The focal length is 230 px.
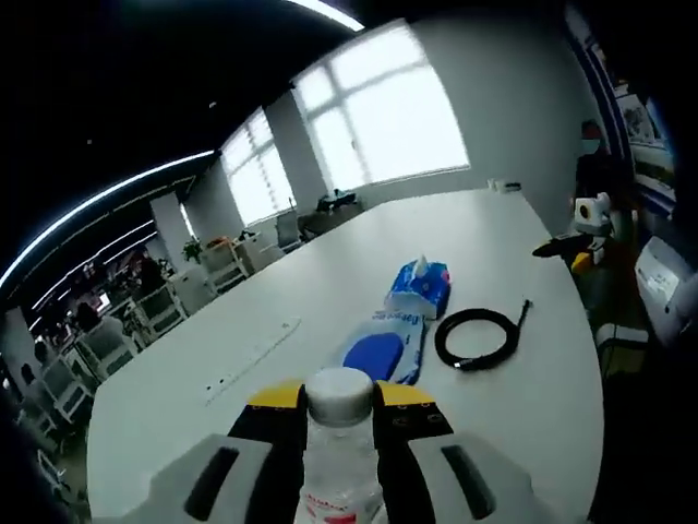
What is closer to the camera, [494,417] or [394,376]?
[494,417]

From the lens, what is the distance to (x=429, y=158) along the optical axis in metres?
1.920

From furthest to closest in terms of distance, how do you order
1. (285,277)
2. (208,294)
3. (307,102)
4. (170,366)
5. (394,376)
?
(208,294)
(307,102)
(285,277)
(170,366)
(394,376)

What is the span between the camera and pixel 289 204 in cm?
329.1

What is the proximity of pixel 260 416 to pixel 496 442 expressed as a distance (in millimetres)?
239

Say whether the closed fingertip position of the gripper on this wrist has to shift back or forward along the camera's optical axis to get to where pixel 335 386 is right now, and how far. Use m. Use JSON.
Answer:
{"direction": "back", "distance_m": 0.026}

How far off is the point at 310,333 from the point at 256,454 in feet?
1.379

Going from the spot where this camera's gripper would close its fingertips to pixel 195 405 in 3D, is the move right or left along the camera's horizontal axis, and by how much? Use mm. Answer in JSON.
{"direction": "left", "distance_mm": 285}

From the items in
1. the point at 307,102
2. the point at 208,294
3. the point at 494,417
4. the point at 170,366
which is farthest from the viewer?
the point at 208,294

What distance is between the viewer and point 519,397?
0.186 metres

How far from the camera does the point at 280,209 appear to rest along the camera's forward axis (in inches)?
136.09

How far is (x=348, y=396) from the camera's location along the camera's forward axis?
94mm

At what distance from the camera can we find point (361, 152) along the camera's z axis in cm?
228.5

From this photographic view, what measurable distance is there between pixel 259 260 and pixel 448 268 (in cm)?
295.4

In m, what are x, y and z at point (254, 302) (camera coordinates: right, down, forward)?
(-0.295, 0.088, 0.719)

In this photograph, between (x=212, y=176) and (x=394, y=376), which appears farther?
(x=212, y=176)

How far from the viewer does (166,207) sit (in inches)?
149.62

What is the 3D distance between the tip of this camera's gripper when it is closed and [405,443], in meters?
0.069

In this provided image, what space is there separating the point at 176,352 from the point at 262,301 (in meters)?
0.341

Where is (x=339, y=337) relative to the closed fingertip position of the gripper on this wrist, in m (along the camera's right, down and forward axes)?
(-0.007, 0.065, 0.299)

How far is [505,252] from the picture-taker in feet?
1.644

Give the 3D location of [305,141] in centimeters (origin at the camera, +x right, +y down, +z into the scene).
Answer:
(-48.5, -169.2, 253.0)

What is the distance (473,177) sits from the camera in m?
1.742

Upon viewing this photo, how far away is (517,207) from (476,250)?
523 millimetres

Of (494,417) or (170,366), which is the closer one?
(494,417)

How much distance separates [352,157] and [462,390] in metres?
2.599

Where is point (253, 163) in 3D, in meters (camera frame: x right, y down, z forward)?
(-1.512, -1.875, 3.309)
